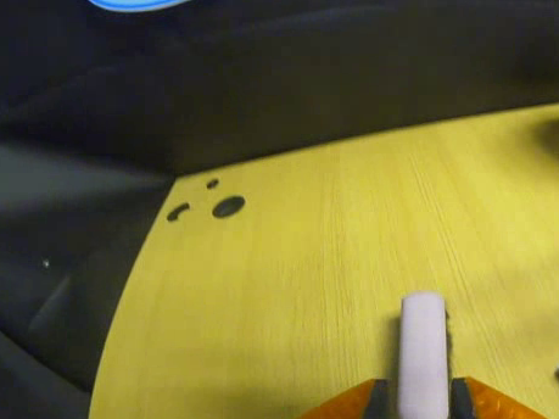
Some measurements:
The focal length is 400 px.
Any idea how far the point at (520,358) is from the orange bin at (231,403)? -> not in the image
